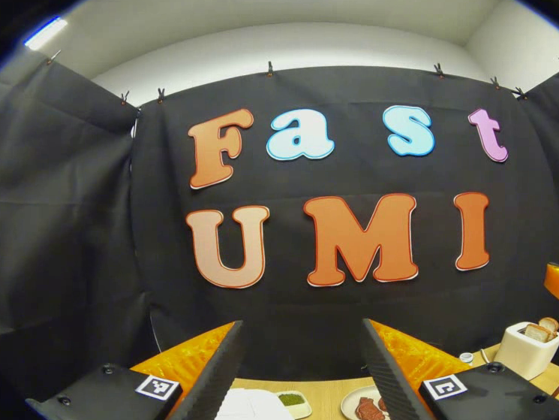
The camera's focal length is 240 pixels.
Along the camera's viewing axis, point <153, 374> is 0.068 m out.
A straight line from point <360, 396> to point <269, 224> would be 0.677 m long.
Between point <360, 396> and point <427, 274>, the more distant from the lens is point <427, 274>.
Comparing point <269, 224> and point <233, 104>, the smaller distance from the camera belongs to point <269, 224>.
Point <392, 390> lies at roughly 0.064 m from the camera.
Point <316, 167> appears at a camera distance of 0.764 m.
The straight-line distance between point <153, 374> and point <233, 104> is 1.015 m.
